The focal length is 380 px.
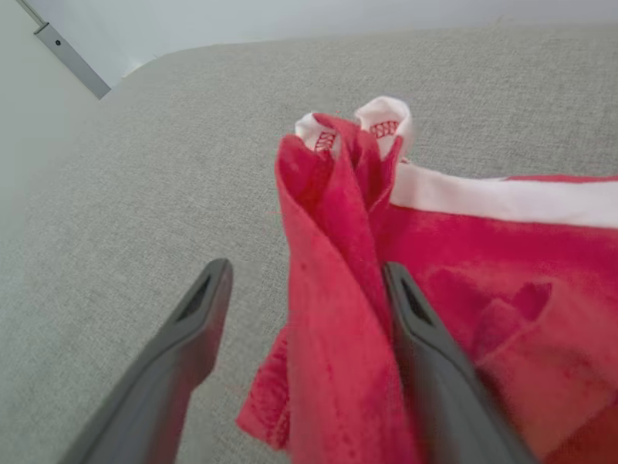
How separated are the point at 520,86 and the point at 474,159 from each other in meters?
0.061

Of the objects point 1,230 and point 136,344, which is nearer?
point 136,344

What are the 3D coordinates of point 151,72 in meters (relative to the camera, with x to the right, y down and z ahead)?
(-0.183, -0.184, 0.432)

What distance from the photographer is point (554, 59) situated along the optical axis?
204mm

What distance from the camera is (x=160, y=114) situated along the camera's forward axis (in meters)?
0.339

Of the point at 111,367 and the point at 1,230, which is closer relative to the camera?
the point at 111,367

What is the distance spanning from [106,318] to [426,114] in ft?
0.697

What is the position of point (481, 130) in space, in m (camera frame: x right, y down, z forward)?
(0.086, -0.051, 0.187)

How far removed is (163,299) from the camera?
0.668ft

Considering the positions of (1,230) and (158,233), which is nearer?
(158,233)

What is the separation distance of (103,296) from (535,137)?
0.814 feet

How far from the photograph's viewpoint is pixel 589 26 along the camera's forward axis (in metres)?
0.215

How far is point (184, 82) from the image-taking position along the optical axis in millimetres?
365

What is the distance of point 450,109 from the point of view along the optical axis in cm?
20.4

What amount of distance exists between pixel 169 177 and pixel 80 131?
8.52 inches

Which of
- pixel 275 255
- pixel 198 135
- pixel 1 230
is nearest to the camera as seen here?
pixel 275 255

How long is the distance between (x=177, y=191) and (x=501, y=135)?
0.643ft

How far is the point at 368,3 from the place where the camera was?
0.537 m

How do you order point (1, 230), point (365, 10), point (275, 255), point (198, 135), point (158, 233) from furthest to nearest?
point (365, 10) → point (1, 230) → point (198, 135) → point (158, 233) → point (275, 255)

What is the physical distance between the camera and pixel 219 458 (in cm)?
14.9

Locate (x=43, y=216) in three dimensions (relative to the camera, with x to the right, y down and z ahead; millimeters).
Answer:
(-227, -13, 321)

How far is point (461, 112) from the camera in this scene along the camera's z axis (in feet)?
0.655

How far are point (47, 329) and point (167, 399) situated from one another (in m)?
0.220
